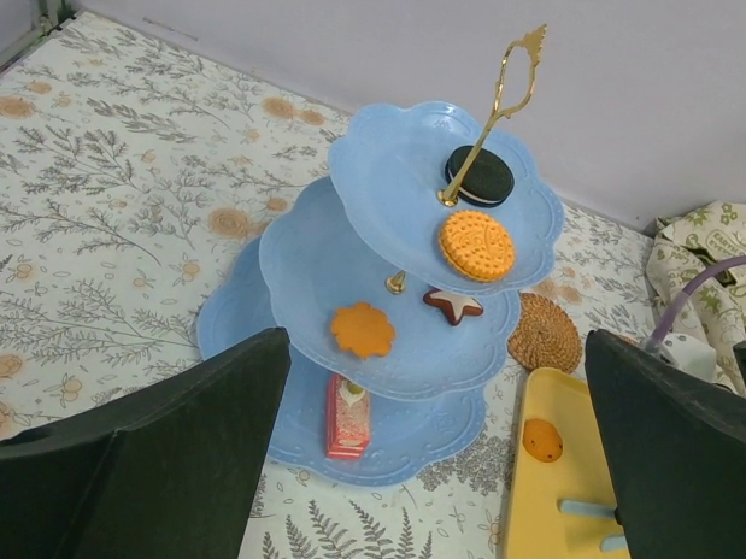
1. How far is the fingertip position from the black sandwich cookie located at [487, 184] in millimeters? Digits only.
204
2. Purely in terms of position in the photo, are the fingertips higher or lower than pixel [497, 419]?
Higher.
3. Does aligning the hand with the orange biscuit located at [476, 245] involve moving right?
Yes.
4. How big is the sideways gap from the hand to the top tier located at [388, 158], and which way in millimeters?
34 left
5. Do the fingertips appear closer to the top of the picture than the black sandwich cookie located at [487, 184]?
No.
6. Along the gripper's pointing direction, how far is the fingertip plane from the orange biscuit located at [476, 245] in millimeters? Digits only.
126
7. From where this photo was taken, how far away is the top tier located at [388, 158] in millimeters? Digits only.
324
